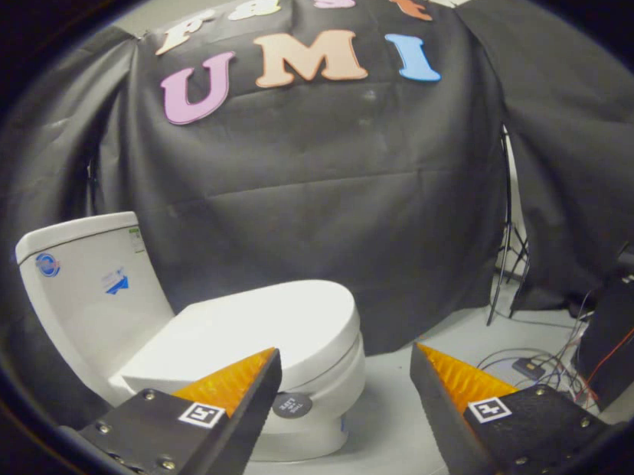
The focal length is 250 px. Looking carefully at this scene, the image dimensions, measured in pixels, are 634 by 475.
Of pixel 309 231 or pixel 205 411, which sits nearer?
pixel 205 411

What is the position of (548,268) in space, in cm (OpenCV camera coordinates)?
(94.4, 12.5, 69.9)

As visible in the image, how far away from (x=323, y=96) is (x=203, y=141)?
431 mm

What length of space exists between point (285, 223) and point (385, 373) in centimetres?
67.7

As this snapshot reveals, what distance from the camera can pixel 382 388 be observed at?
0.646 metres

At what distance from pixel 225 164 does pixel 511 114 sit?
108.5 cm

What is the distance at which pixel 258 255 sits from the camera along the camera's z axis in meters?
0.801

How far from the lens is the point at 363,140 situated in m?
0.736

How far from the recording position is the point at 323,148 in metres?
0.745

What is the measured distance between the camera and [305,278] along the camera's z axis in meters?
0.809

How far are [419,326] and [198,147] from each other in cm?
110.8

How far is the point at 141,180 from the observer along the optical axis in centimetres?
76.0

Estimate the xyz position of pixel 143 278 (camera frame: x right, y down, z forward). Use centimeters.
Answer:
(-45.6, 10.6, 53.3)

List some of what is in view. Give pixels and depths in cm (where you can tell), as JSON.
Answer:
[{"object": "dark box", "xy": [623, 339]}, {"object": "black cloth wall", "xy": [325, 193], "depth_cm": 76.6}, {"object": "tank", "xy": [87, 294]}, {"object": "toilet lid", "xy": [267, 328]}]

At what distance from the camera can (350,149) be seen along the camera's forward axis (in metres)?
0.743

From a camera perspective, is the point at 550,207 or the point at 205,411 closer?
the point at 205,411

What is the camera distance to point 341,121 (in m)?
0.727
